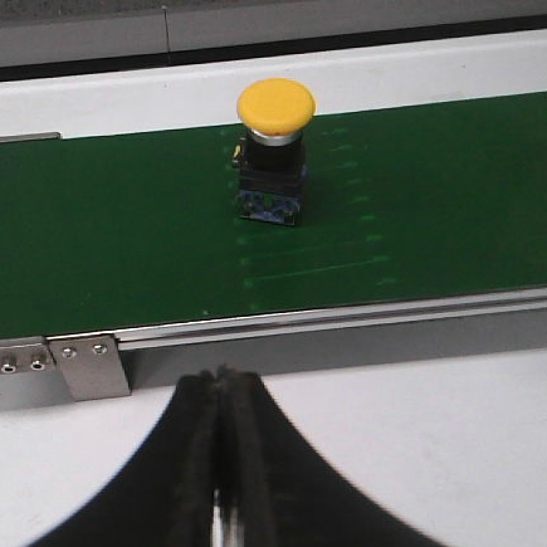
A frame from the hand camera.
Question: 2 cm wide hole, the yellow button at column 277, row 107 pass or not
Answer: no

Question: Need the closer of the green conveyor belt at column 103, row 233 and the yellow button at column 277, row 107 to the camera.
Answer: the yellow button

